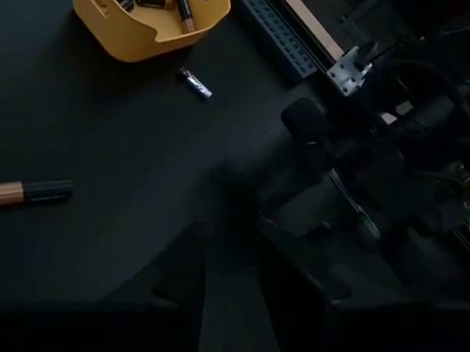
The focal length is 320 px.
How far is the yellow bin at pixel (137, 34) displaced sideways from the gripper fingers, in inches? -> 2.6 inches to the left, approximately.
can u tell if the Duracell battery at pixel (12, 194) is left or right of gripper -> I'd say left.
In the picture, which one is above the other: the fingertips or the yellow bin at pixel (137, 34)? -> In the picture, the yellow bin at pixel (137, 34) is above the fingertips.
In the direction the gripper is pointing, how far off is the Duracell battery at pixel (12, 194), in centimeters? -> I'd say 8.8 centimeters.
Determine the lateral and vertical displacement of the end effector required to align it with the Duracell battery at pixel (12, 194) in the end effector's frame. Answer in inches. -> Shift 5.1 inches to the left and 0.9 inches down.
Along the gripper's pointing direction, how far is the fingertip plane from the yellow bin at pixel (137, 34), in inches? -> 7.9 inches or so.
